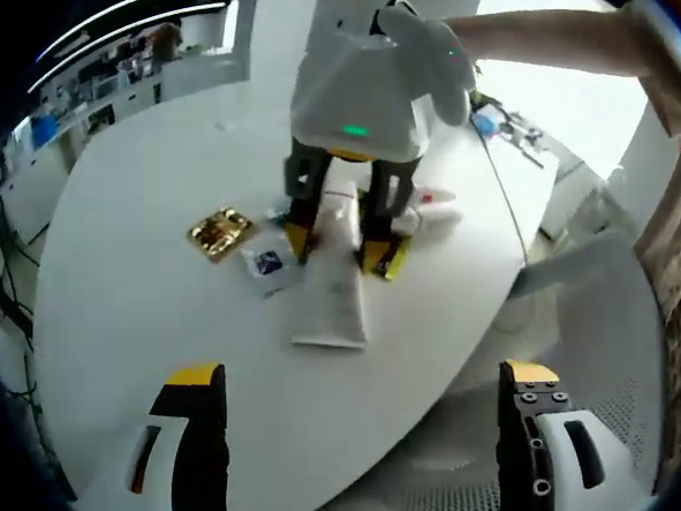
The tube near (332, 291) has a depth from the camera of 21.2 cm.
